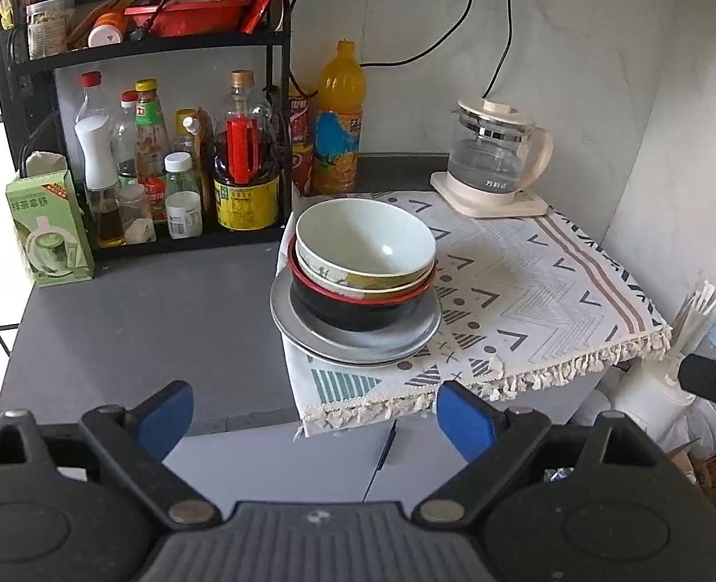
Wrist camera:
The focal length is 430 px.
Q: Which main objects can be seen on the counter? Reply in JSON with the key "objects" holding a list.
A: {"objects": ["stacked bowls", "plates", "patterned cloth", "electric kettle", "orange drink bottle", "sauce bottles", "green carton", "black rack"]}
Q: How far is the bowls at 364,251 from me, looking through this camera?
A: 51.6 cm
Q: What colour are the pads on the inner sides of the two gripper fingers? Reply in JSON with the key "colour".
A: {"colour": "blue"}
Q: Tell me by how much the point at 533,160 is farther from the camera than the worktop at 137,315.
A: 28.6 cm
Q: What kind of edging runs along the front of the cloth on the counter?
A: Cream tasselled fringe
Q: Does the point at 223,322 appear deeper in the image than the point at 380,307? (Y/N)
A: Y
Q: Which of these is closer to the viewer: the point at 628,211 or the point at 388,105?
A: The point at 388,105
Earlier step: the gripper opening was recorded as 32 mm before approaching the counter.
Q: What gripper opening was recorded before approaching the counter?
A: 32 mm
